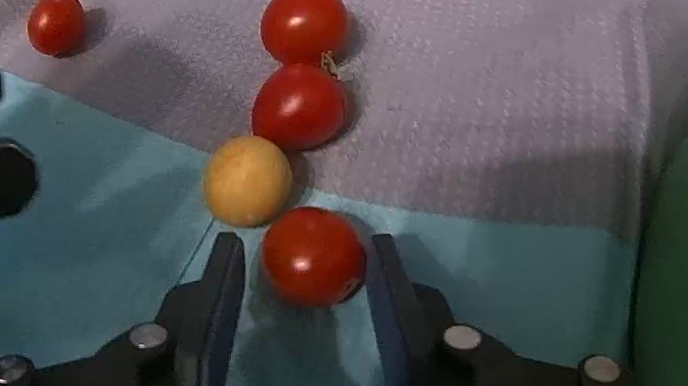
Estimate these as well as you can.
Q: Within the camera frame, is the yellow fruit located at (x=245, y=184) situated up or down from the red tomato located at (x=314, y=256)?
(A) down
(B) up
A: B
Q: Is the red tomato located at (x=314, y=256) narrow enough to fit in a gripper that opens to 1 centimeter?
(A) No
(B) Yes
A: A
